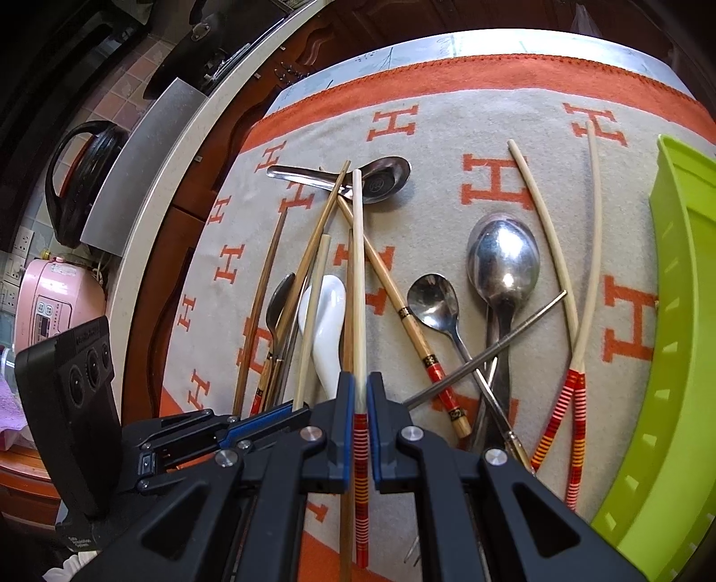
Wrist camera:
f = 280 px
Question: the surface at 201,99 further than 0.2 m from cam
(Y/N)
Answer: Y

Question: Please determine how far apart the surface at 201,99 and the surface at 266,301 are. Give it in meters. A rough figure will do.
Answer: approximately 0.48 m

Question: What's farther from the viewpoint: the surface at 266,301 or the surface at 464,363?
Answer: the surface at 266,301

Question: depth of the surface at 412,194 relative to the surface at 590,265, how much more
Give it in meters. A rough figure will do.
Answer: approximately 0.07 m

Question: the depth at the surface at 500,154, in meters? A rough figure will do.
Answer: approximately 0.14 m

